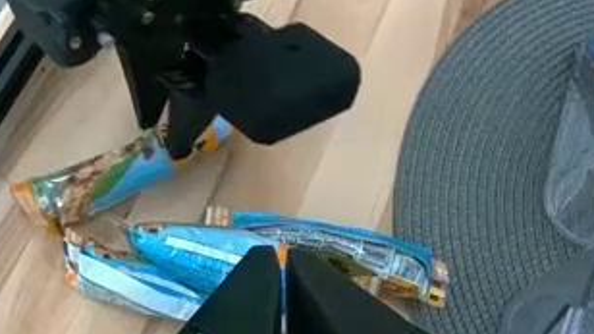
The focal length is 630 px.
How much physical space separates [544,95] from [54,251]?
30.7cm

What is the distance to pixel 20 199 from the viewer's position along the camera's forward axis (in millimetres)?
327

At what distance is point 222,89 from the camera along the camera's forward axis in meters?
0.248

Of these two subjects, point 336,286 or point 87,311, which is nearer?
point 336,286

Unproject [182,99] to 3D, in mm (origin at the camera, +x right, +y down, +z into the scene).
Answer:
(-55, -32, 293)

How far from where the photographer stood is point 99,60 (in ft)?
1.238

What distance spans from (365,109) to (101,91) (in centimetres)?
16.1

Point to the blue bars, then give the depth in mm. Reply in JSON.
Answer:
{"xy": [195, 253], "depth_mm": 307}

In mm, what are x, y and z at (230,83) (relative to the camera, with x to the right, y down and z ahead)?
(-27, -33, 245)

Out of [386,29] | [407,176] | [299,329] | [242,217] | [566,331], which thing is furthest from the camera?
[386,29]

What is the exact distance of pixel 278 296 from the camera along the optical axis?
0.281 ft

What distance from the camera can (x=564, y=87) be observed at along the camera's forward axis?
15.93 inches

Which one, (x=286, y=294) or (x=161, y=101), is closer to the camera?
(x=286, y=294)

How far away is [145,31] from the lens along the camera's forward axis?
24.7 centimetres

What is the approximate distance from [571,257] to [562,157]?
60 mm

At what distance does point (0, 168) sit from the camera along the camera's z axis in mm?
347

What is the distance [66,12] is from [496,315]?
269 millimetres

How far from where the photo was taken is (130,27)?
24.5 centimetres
